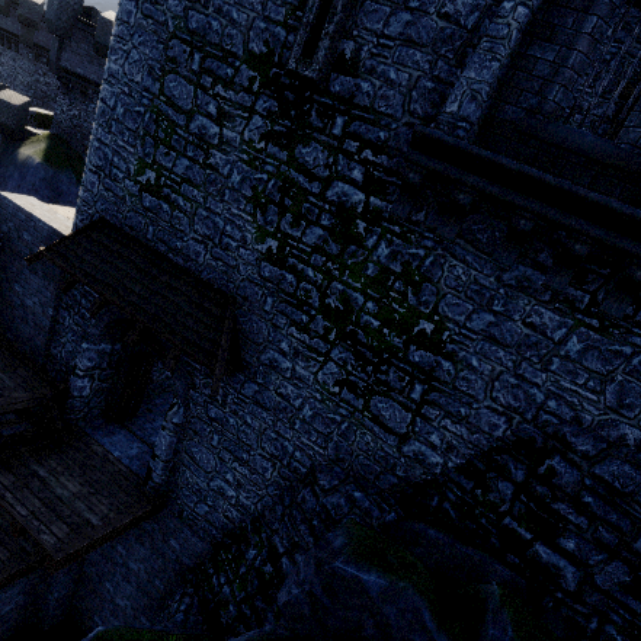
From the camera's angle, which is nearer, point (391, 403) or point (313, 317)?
point (391, 403)

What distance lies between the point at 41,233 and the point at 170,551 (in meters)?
8.94

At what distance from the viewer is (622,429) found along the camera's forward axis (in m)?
7.00

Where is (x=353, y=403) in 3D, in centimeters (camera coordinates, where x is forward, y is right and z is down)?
(896, 65, 165)

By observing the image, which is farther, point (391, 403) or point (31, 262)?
point (31, 262)

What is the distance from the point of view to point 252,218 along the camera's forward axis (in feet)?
31.9

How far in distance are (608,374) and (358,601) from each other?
5.14 m

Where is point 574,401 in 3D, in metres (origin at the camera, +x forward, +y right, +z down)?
(7.28, 4.04, 1.32)

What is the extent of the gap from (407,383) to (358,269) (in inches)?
89.8

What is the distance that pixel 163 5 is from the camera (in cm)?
1034

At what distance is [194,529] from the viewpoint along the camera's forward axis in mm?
11101

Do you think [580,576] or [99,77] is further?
[99,77]

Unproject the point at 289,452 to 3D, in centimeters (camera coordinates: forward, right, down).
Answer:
(970, -65, 287)

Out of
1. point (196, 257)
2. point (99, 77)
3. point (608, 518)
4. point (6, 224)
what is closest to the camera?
point (608, 518)

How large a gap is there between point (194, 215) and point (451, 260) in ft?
18.4

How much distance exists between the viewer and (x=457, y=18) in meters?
7.83

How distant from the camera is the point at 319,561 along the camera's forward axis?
23.3ft

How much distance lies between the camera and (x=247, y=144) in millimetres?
9665

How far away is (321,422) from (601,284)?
5.40 m

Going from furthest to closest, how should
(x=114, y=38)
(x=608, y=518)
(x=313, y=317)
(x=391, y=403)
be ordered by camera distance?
(x=114, y=38) → (x=313, y=317) → (x=391, y=403) → (x=608, y=518)

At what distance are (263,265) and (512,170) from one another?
191 inches

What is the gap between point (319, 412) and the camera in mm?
9326

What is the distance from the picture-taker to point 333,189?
8.91 metres
